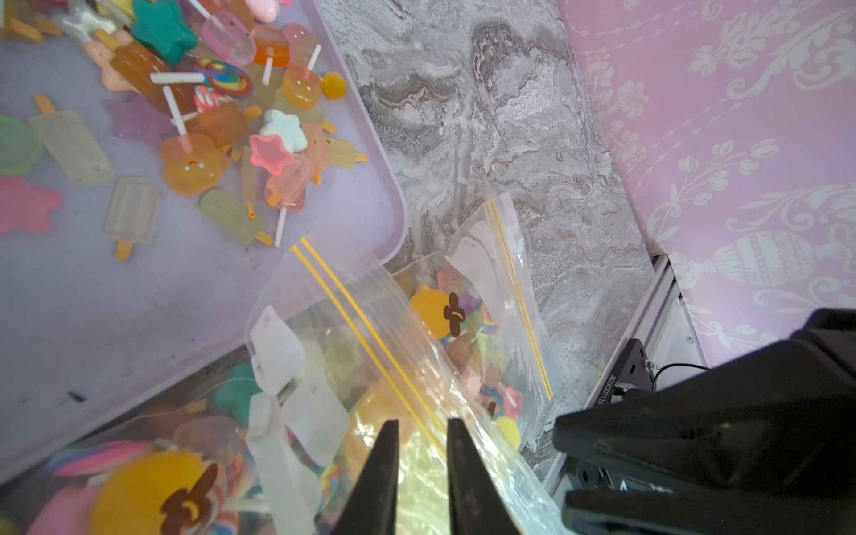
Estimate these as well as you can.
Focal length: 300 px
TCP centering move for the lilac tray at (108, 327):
0.128m to the left; 0.011m up.
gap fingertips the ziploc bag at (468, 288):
0.109m.
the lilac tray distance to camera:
0.121m.
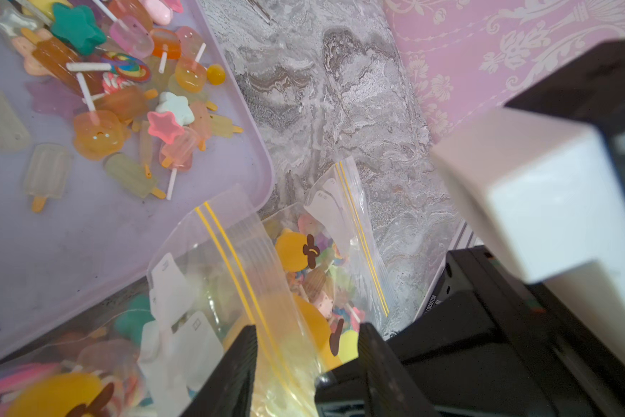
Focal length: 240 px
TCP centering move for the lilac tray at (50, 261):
0.132m to the left; 0.006m up.
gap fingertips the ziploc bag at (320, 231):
0.105m.
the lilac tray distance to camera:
0.123m.
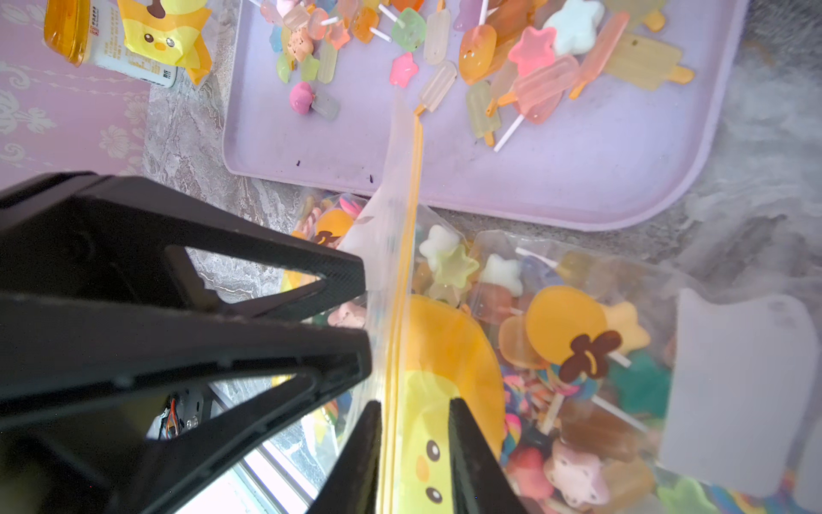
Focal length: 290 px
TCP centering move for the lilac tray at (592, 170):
0.083m to the right; 0.060m up.
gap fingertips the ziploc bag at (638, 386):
0.091m.
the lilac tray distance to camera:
0.134m.
